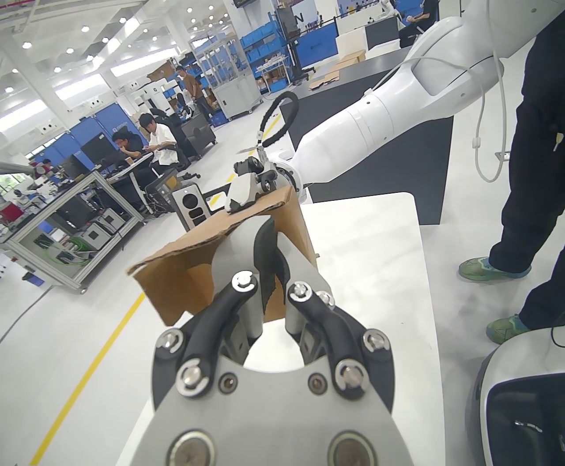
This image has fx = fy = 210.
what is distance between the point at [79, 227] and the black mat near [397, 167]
about 3.61 metres

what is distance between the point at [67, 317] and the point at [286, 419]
about 3.15 metres

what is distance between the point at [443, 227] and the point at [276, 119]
about 3.40 metres

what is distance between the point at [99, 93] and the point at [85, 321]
about 6.17 metres

